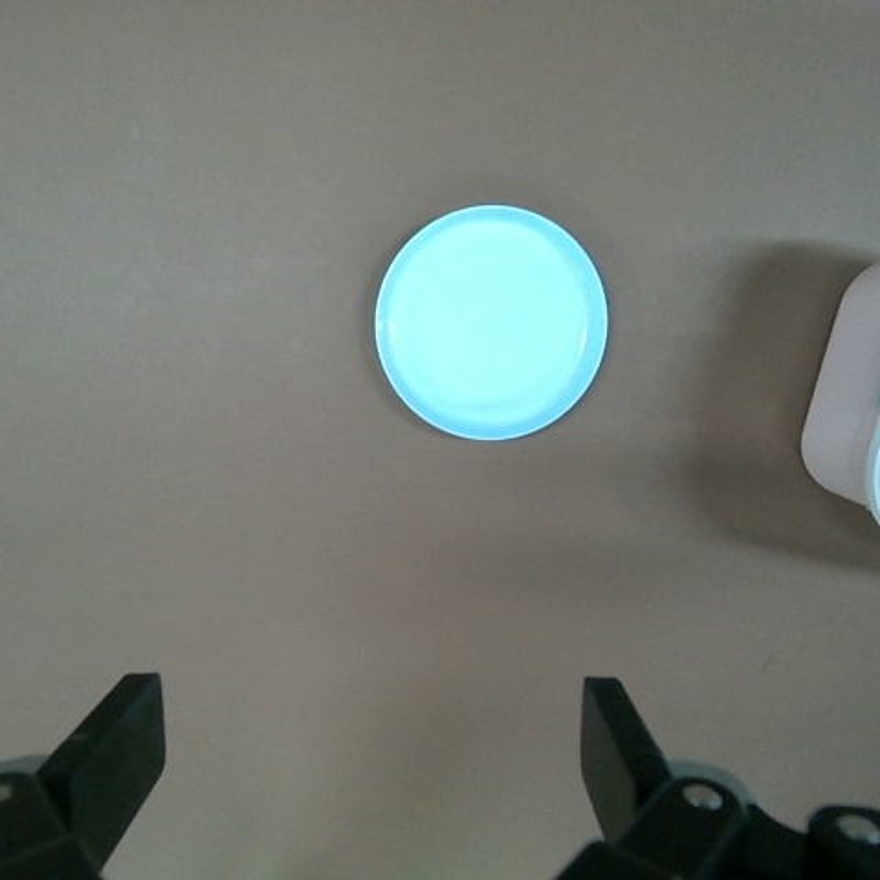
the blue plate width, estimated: 7.3 inches
